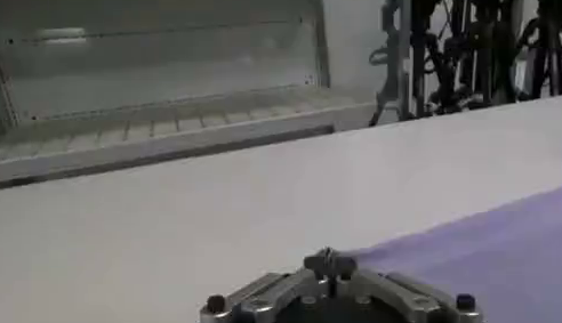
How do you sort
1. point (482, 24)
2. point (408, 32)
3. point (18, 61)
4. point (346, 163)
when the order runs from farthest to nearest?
1. point (482, 24)
2. point (18, 61)
3. point (408, 32)
4. point (346, 163)

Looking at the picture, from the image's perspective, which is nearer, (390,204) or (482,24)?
(390,204)

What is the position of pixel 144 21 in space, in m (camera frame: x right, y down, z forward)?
(-0.381, -0.394, 1.092)

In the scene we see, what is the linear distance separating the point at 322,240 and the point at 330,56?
1.087m

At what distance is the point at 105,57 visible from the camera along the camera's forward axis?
109.1cm

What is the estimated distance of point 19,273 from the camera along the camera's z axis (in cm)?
26.2

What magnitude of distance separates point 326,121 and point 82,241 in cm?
71.1

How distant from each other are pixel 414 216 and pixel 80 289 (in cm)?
23.8

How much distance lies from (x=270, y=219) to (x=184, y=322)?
11.6cm

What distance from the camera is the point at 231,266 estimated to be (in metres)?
0.249

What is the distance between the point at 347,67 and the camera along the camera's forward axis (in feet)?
4.235

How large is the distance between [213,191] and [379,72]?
3.561 feet

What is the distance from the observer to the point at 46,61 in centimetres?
105.4

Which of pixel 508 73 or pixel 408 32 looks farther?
pixel 508 73

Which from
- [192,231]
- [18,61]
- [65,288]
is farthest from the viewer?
[18,61]

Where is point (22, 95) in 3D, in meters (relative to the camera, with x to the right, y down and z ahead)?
(-0.693, -0.177, 1.059)

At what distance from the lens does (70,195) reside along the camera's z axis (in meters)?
0.383

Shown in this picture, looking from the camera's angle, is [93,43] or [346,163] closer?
[346,163]

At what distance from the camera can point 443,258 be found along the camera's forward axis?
0.791ft

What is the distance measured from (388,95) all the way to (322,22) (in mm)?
353

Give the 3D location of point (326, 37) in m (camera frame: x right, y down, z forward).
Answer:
(0.148, -0.404, 1.228)

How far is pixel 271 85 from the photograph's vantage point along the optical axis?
48.92 inches

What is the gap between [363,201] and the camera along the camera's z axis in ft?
1.053
